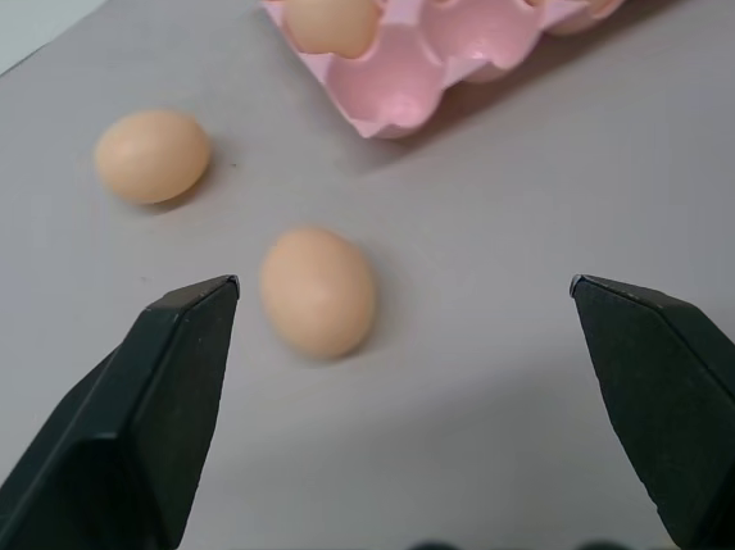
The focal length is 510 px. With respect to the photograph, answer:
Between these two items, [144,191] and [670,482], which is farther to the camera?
[144,191]

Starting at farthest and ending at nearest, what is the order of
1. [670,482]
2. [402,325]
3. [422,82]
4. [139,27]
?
1. [139,27]
2. [422,82]
3. [402,325]
4. [670,482]

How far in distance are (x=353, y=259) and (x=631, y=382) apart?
10.4cm

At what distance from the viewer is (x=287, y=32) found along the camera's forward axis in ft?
0.725

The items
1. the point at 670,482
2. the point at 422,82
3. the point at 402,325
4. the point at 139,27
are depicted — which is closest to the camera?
the point at 670,482

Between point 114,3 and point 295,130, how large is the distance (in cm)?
17.4

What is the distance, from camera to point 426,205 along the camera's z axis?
0.205 m

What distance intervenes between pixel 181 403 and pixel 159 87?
241 mm

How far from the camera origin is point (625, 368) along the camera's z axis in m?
0.085

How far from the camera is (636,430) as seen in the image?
0.082 meters

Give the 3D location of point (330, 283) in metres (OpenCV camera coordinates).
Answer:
(-0.012, 0.003, 0.161)

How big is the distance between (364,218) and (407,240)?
21 mm

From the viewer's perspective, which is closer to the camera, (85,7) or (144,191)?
(144,191)

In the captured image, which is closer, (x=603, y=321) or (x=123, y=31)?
(x=603, y=321)

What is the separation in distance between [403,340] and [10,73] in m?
0.288

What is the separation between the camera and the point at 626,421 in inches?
3.33

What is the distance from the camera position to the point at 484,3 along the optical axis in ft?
0.707

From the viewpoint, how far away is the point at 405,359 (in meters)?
0.177

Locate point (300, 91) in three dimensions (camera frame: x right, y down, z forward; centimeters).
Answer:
(-3.3, -9.0, 24.5)

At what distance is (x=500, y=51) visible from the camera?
0.701ft

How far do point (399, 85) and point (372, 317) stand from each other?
0.105 meters

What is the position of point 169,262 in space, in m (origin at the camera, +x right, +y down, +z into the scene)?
(-0.084, -0.005, 0.213)

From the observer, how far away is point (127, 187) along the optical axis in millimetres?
208
